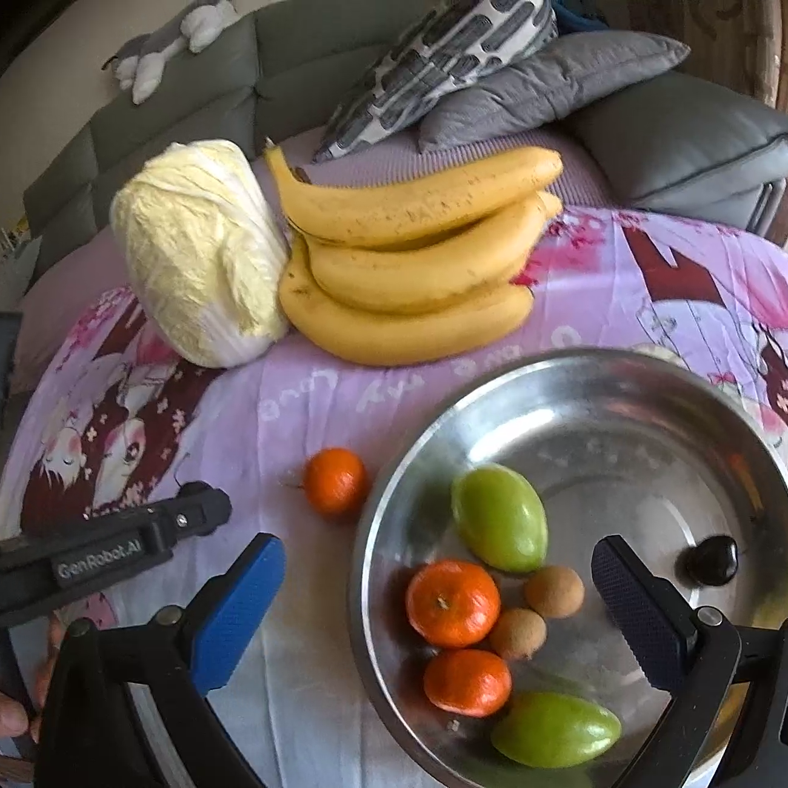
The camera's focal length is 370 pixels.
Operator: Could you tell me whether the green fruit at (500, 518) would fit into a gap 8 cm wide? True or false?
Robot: True
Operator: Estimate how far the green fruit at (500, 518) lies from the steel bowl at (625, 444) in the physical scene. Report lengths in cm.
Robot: Around 9.4 cm
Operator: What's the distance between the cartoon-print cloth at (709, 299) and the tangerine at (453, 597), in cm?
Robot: Around 30.5 cm
